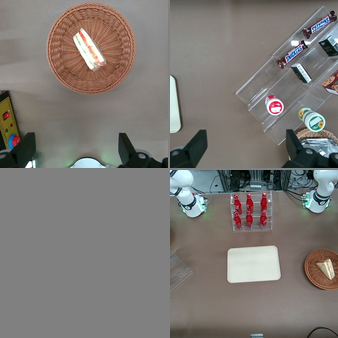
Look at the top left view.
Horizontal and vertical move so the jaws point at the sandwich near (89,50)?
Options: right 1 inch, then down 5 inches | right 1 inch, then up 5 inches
right 1 inch, then up 5 inches
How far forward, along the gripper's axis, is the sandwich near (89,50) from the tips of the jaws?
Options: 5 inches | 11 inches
11 inches
